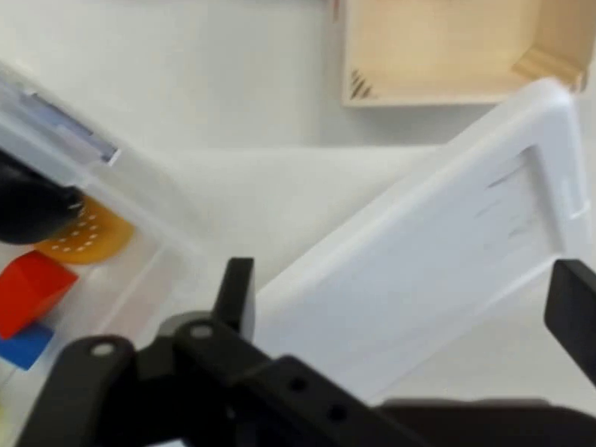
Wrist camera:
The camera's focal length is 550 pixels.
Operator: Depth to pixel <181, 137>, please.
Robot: approximately 334 millimetres
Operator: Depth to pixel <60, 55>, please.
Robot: approximately 305 millimetres
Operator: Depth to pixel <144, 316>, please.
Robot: approximately 386 millimetres
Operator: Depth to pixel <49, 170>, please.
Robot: approximately 212 millimetres
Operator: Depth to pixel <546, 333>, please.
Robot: approximately 440 millimetres
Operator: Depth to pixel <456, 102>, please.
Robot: approximately 291 millimetres
